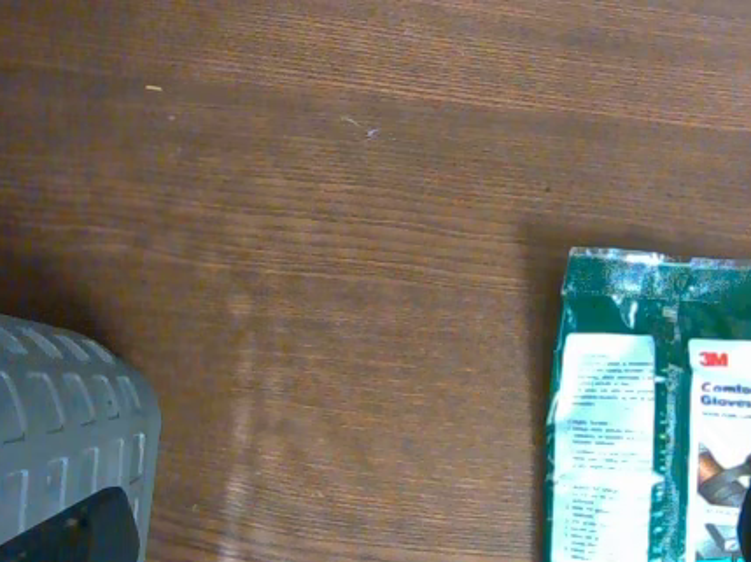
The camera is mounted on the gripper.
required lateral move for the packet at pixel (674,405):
right
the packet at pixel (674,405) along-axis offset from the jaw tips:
17.5 centimetres
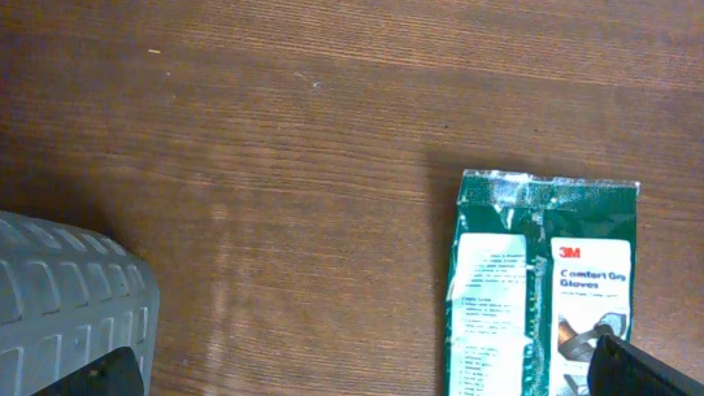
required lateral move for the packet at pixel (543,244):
right
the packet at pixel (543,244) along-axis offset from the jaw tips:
19.1 centimetres
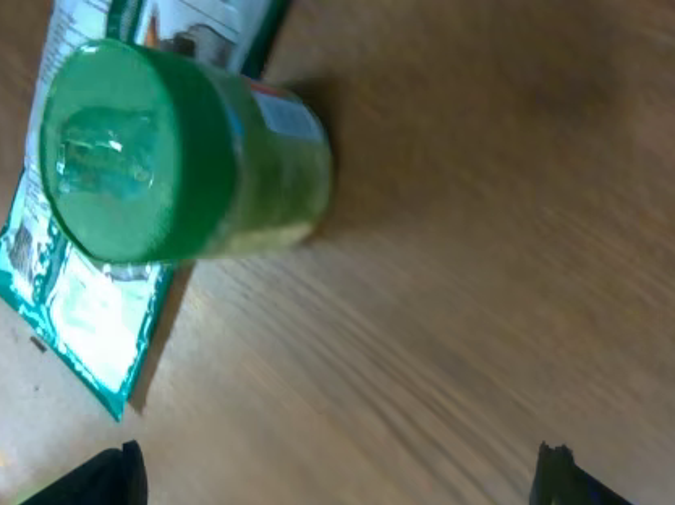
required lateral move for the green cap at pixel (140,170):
left
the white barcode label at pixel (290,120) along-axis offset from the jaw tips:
11.8 centimetres
